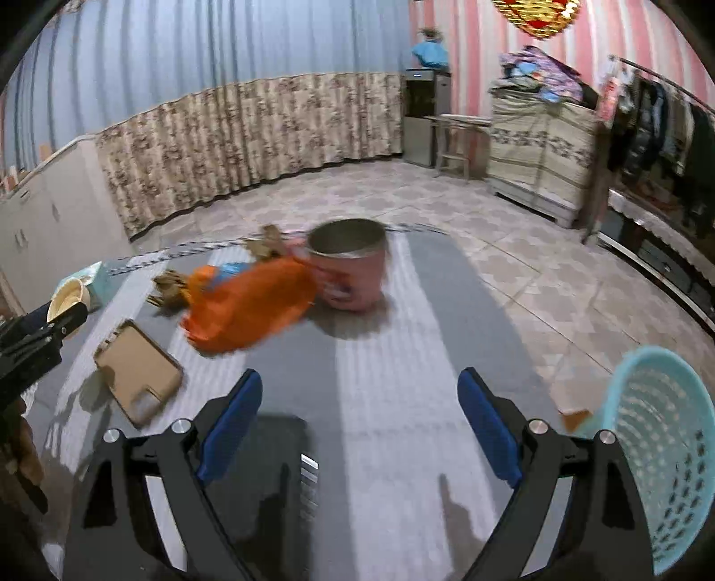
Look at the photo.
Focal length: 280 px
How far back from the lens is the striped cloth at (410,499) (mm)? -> The camera is 133 mm from the striped cloth at (410,499).
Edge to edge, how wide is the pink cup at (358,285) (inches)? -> 2.5 in wide.
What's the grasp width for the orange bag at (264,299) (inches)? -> About 2.6 in, judging by the image.
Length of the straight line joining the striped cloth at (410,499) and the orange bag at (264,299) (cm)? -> About 20.2 cm, straight-line.
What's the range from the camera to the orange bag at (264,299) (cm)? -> That's 24.2 cm.
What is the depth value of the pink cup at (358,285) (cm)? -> The depth is 23.4 cm.
